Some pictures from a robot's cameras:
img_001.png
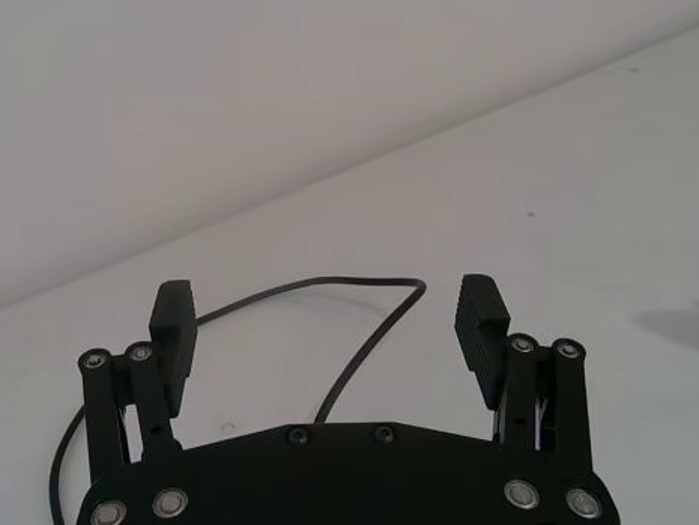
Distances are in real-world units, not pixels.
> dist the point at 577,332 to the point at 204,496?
35.5cm.
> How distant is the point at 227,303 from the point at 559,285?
25.9cm.
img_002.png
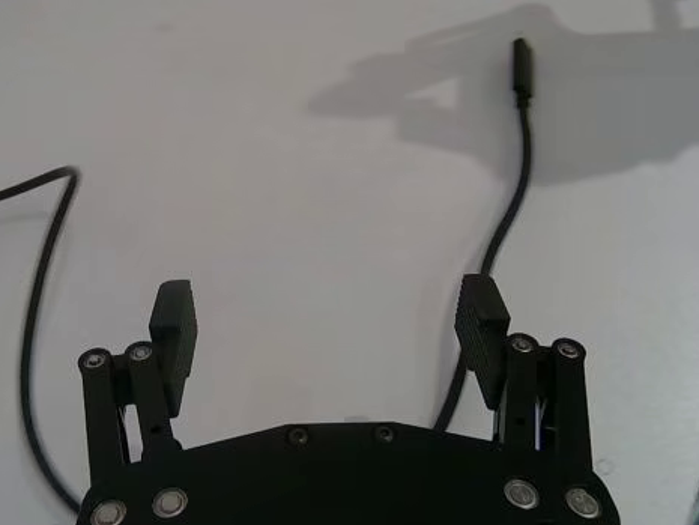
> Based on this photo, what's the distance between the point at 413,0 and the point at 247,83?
14.1cm.
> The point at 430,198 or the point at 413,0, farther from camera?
The point at 413,0.
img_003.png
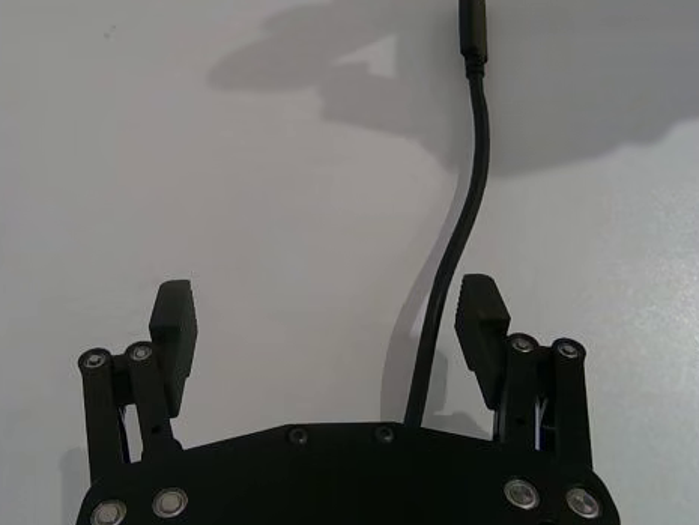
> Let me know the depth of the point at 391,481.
10.9cm.
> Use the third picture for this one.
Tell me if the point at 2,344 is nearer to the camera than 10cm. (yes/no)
No.
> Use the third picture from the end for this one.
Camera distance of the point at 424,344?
42.8cm.
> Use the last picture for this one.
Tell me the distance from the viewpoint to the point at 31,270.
26.2cm.
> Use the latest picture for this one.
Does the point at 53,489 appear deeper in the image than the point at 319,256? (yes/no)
No.
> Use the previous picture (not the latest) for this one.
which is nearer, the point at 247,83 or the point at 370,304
The point at 370,304.
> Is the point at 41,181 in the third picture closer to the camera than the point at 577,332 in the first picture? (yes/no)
Yes.
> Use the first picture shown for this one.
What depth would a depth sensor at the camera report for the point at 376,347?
43.2cm.
